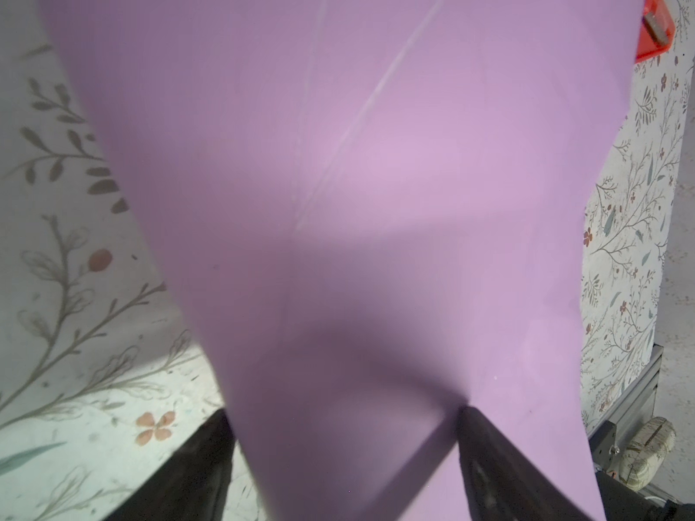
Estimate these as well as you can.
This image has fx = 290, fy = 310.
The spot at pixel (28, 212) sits 90 millimetres from the camera.
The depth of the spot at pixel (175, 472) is 68 millimetres.
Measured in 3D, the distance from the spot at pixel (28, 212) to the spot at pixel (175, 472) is 87 millimetres.
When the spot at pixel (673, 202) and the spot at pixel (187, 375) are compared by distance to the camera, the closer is the spot at pixel (187, 375).
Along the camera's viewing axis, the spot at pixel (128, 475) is 115 millimetres out.
